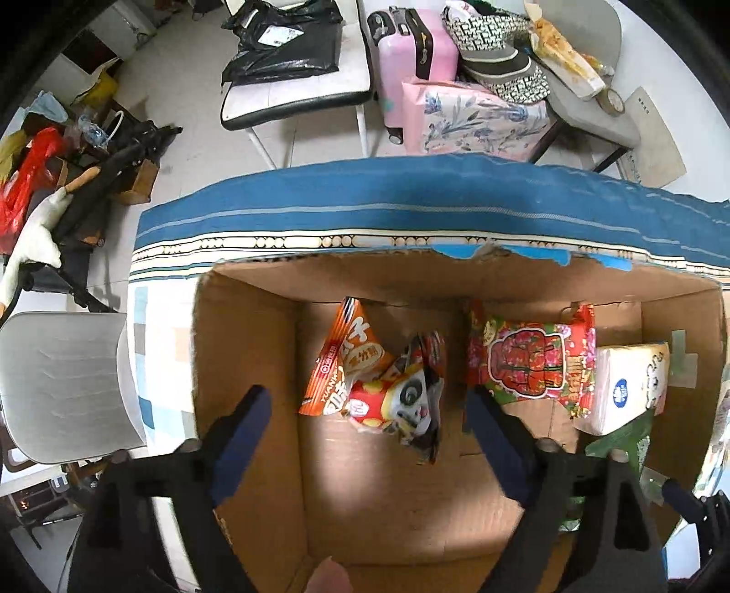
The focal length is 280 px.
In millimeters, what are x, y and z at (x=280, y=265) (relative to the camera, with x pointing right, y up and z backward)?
(-30, 16, -95)

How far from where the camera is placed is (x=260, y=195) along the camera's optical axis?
209 mm

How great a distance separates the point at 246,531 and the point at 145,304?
0.222 metres

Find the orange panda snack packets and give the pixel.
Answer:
(383,388)

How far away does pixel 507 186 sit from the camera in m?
0.193

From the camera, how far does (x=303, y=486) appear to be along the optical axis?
0.612 feet

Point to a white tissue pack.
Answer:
(632,388)

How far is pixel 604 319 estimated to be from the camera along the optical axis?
0.175 metres

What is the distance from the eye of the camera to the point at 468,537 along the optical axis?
0.568 feet

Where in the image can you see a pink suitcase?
(411, 50)

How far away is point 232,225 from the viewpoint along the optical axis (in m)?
0.205

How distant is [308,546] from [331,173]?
0.321m

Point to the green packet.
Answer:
(616, 438)

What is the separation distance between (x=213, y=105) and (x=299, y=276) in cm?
164.9

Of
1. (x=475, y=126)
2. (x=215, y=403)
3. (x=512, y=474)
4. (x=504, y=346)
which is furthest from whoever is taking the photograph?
(x=475, y=126)

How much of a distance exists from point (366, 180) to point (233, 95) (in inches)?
28.66

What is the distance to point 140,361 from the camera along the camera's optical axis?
208 millimetres

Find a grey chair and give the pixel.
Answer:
(59, 379)

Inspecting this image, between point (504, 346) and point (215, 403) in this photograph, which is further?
point (504, 346)

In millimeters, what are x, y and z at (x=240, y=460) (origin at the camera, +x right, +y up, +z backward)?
(-43, -51, -79)

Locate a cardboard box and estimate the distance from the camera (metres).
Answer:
(247, 347), 0.127 metres

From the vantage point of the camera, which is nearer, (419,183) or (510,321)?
(510,321)

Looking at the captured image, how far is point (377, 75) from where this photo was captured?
2.035 feet
